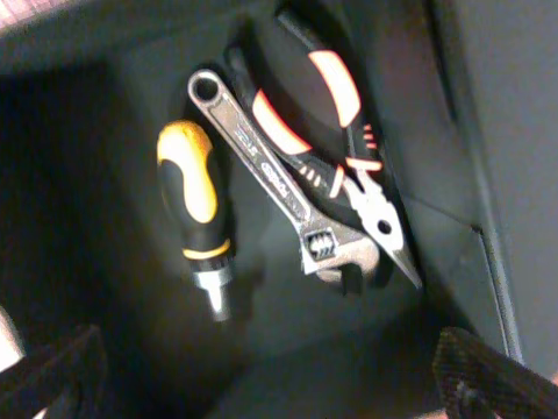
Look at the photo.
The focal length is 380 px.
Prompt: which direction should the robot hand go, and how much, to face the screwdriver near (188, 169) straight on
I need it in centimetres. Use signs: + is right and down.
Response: (-3.9, -1.3)

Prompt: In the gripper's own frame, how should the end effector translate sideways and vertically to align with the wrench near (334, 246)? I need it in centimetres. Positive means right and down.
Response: (3.5, 3.6)

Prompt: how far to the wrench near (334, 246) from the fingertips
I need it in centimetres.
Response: 12.4

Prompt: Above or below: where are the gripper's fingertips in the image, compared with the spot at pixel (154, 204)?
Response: below

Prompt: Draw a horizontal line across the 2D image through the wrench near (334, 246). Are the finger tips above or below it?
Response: below

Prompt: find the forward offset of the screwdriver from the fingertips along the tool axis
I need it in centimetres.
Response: 10.0

